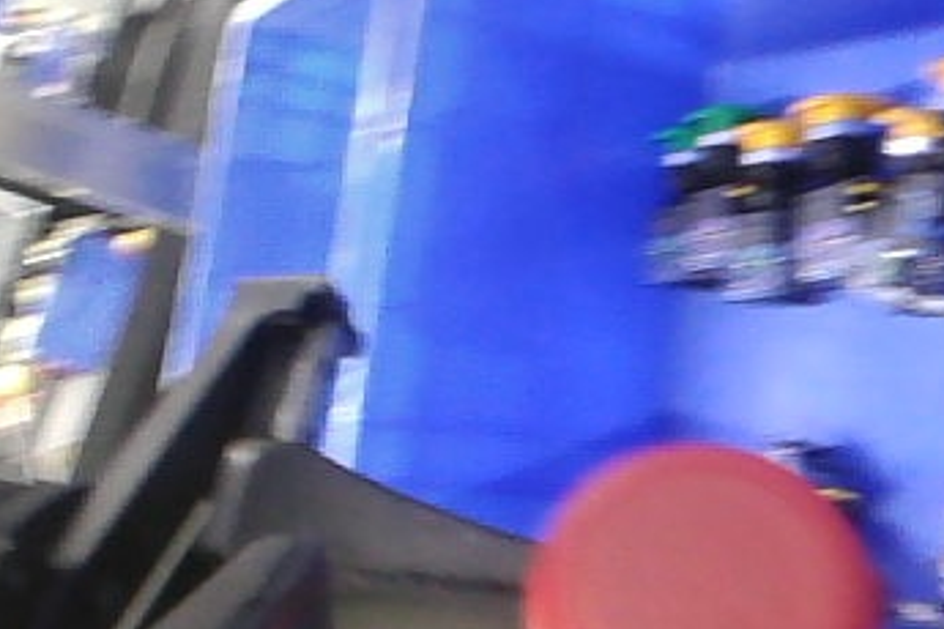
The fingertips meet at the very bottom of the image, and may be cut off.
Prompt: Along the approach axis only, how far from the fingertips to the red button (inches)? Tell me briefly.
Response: About 0.9 inches.

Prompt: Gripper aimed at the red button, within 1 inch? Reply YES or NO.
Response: YES

